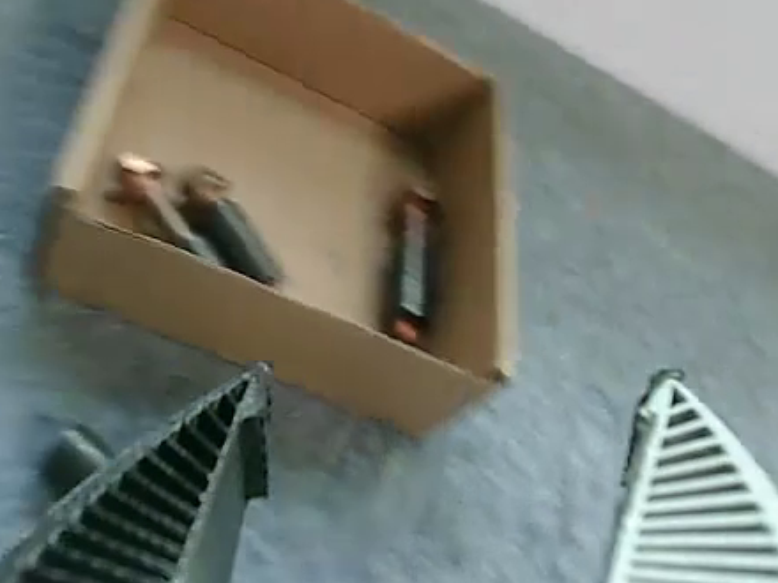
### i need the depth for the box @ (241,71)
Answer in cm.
34.3 cm

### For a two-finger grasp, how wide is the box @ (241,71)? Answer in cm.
15.5 cm

